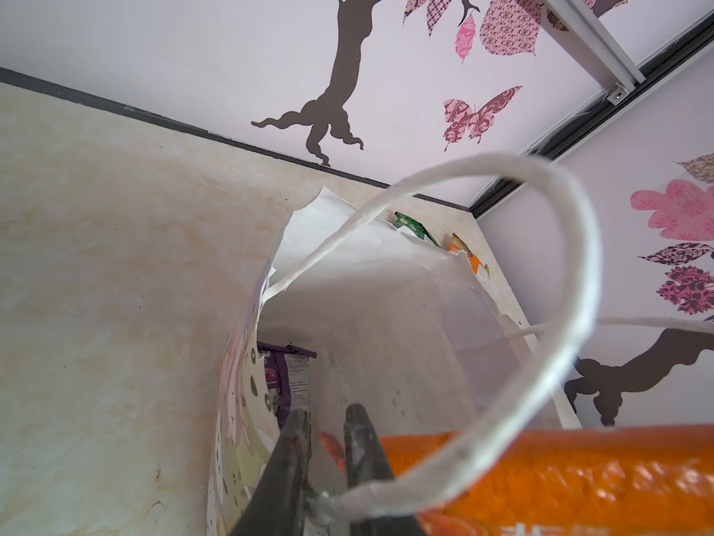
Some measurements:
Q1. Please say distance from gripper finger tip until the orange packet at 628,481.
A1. 8.5 cm.

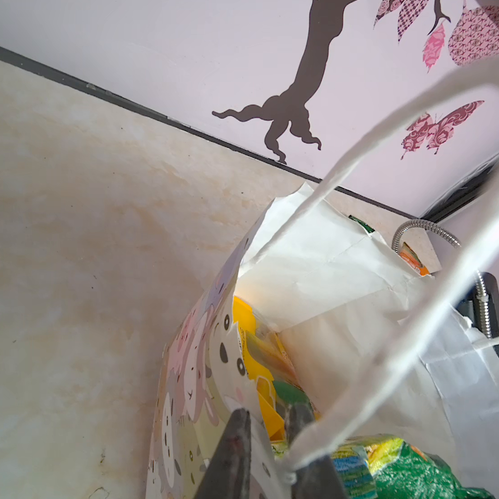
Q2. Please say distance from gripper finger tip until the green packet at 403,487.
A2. 11.7 cm.

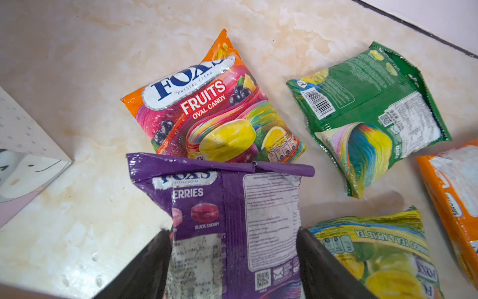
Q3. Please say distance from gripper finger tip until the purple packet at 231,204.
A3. 1.8 cm.

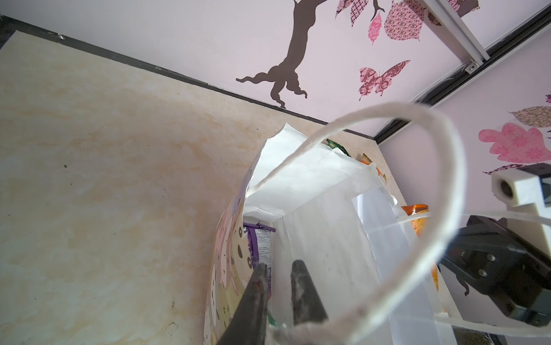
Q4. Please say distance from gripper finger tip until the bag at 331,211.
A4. 17.8 cm.

